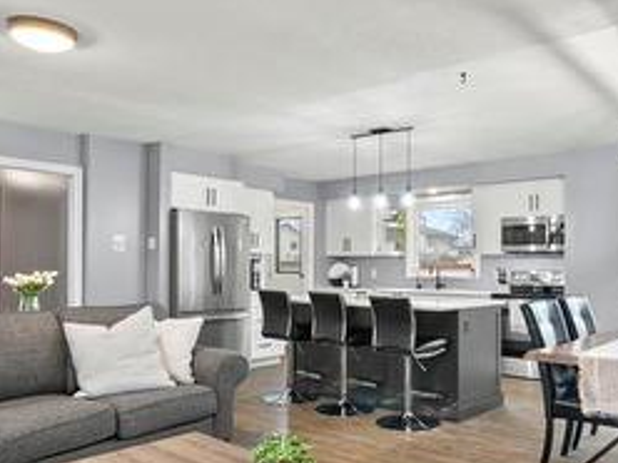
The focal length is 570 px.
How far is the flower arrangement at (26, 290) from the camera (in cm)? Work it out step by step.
Opposite edges: (1, 281), (56, 281)
True span ≈ 32.1 cm
Span in pixels = 56 − 1 = 55 px
Distance = focal length × true span ÷ span in pixels = 570 × 32.1 ÷ 55 = 332.7 cm
